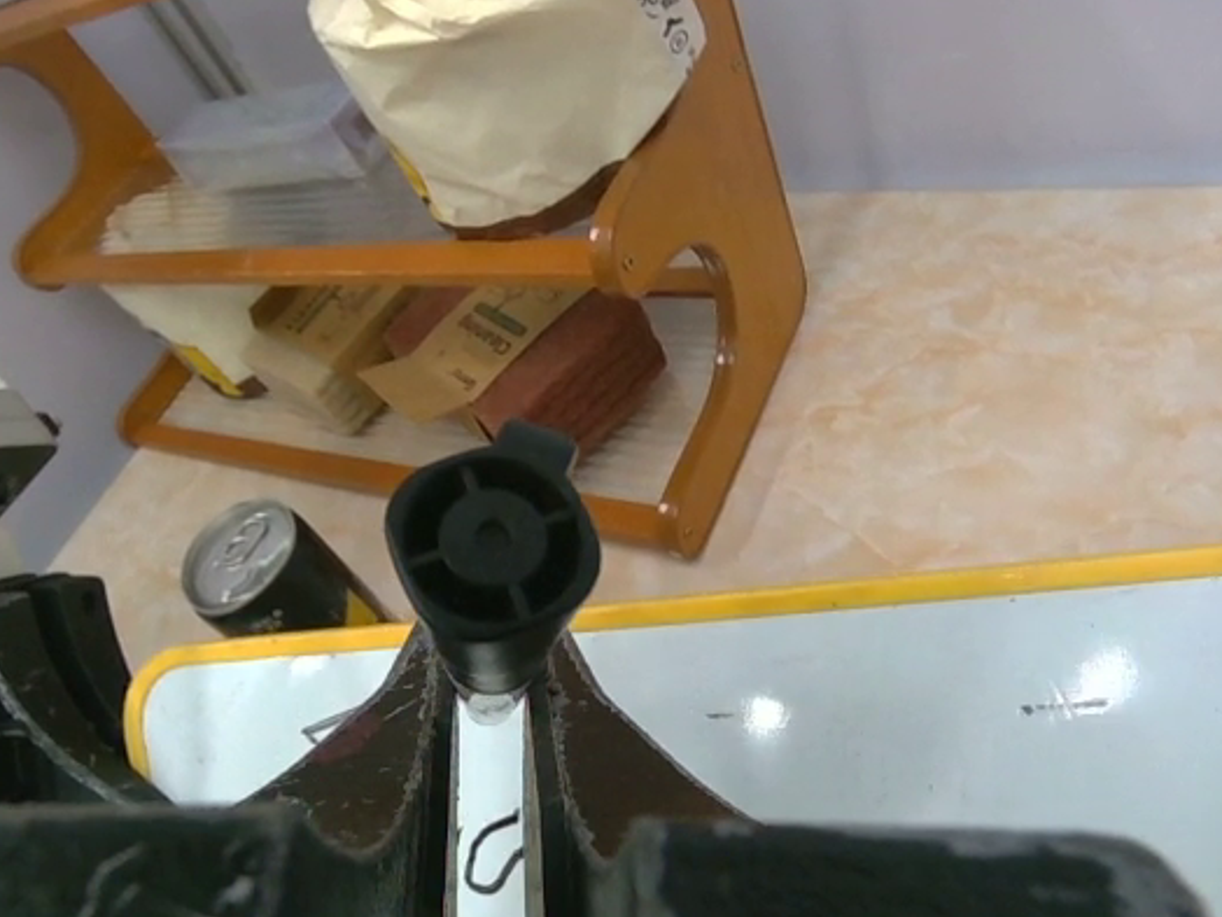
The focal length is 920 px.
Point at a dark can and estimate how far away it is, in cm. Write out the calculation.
Pixel: (262, 572)
Edges: (182, 575), (342, 560)
Size in pixels = sqrt((342 - 182)^2 + (575 - 560)^2) = 161 px
Real size: about 6.4 cm
Distance from the camera = focal length * real size / size in pixels = 920 * 6.4 / 161 = 36.6 cm
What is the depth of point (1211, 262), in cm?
43.3
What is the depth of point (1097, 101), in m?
0.467
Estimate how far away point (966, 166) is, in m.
0.526
